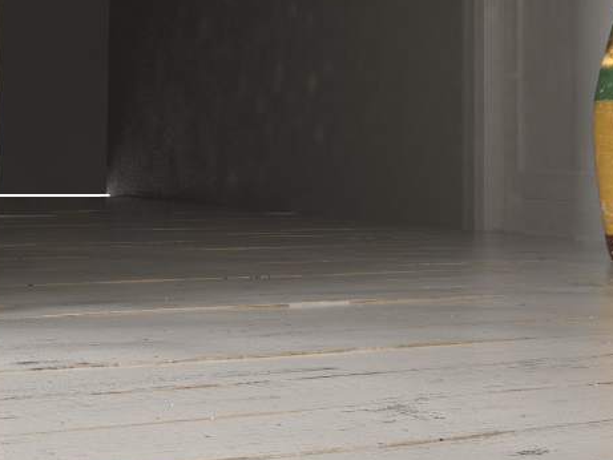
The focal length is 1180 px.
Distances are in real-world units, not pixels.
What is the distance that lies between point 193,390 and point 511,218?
332 centimetres

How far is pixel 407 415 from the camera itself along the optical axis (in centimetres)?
123

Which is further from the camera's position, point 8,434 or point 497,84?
point 497,84

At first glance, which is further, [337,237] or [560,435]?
[337,237]

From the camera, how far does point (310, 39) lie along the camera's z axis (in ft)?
18.6

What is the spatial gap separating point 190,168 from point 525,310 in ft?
16.7

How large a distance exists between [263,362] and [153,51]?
6.29 metres

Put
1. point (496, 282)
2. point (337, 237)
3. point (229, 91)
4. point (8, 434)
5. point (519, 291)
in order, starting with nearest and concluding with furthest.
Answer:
point (8, 434) < point (519, 291) < point (496, 282) < point (337, 237) < point (229, 91)

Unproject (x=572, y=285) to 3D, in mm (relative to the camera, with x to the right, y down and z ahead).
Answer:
(559, 113, 2550)

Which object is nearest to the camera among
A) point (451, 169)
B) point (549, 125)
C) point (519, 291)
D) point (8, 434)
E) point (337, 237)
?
point (8, 434)

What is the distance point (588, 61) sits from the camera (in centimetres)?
414

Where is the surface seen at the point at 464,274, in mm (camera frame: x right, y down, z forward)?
(360, 99, 2746)

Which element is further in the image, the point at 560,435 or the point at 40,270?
the point at 40,270

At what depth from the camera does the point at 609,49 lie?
311 centimetres

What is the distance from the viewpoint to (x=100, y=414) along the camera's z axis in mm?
1202

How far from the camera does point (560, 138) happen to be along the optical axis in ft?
14.1

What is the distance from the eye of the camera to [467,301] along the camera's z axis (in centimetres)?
224

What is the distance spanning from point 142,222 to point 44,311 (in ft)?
9.28

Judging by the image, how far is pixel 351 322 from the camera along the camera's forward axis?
75.1 inches

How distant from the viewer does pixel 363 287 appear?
2425 millimetres

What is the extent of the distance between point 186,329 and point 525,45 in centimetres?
295

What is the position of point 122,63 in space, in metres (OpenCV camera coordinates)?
(-1.29, -1.17, 8.14)

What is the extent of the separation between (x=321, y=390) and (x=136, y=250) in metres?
2.03
